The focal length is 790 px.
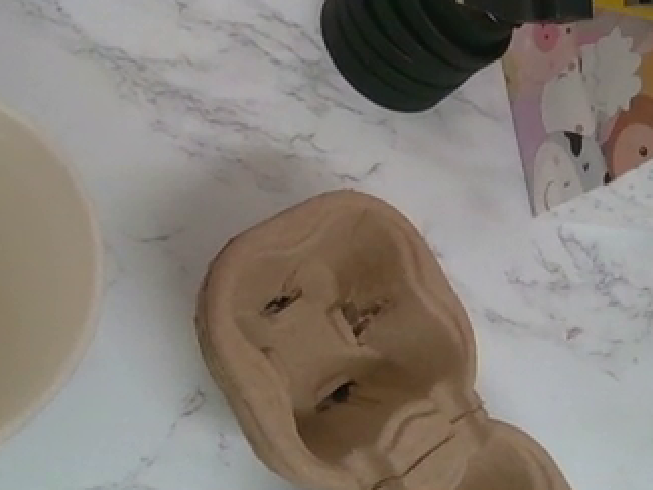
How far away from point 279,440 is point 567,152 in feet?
0.818

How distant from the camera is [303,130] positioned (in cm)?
40.3

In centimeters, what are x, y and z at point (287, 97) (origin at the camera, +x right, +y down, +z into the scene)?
(-2.0, -7.6, 40.5)

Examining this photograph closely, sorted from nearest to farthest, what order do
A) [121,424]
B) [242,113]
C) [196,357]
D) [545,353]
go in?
[121,424] → [196,357] → [242,113] → [545,353]

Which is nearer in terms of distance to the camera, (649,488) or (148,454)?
(148,454)

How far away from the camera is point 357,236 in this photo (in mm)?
337

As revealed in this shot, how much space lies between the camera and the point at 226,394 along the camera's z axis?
292 mm

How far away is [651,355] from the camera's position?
18.54 inches

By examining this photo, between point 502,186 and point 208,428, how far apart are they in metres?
0.225

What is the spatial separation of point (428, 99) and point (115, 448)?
0.778 ft

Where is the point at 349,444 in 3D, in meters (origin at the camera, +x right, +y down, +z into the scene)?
(0.009, 0.075, 0.309)

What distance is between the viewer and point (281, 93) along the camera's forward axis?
15.90 inches

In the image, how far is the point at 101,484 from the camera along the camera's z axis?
0.307 meters

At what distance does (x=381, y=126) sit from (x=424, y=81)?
1.47 inches

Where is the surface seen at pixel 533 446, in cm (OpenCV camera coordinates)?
(8.6, 8.3, 33.2)

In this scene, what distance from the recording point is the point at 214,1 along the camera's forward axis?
1.321 feet

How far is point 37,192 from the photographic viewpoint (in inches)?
7.79

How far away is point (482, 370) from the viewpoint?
40.8 centimetres

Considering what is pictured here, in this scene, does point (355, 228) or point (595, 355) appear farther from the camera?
point (595, 355)

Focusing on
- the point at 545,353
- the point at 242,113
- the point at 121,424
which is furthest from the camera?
the point at 545,353

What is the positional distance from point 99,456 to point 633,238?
350mm

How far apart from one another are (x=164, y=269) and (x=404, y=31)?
0.531 feet
